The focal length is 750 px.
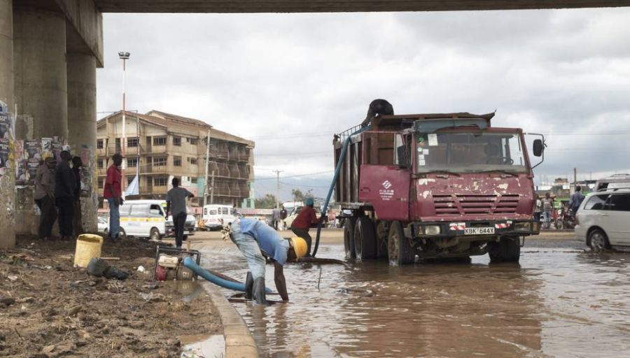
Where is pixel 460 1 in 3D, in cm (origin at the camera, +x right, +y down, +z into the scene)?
(395, -483, 2039)

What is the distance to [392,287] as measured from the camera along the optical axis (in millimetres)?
11344

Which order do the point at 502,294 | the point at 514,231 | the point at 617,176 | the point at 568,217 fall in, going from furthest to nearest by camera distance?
the point at 568,217, the point at 617,176, the point at 514,231, the point at 502,294

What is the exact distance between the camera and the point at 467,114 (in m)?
14.8

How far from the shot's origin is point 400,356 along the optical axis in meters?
6.03

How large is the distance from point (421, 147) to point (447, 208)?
1229 mm

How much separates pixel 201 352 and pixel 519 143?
32.8 ft

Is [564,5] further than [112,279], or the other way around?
[564,5]

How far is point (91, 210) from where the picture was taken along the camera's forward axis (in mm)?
20172

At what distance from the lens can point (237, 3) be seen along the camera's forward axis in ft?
66.8

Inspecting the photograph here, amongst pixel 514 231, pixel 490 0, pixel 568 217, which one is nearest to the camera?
pixel 514 231

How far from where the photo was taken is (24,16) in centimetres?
1686

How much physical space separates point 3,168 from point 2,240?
1.24m

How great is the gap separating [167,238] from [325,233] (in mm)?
8205

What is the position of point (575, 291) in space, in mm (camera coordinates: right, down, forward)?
(3574, 1544, 10305)

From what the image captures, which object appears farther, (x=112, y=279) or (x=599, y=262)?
(x=599, y=262)

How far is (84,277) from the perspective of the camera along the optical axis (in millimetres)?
10484

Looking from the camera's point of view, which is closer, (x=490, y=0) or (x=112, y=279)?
(x=112, y=279)

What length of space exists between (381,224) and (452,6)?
7.82m

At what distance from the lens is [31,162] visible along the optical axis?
16812mm

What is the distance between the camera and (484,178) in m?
13.7

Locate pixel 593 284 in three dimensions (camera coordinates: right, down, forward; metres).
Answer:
(4.10, 1.56, 11.05)

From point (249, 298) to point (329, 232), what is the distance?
3116 cm
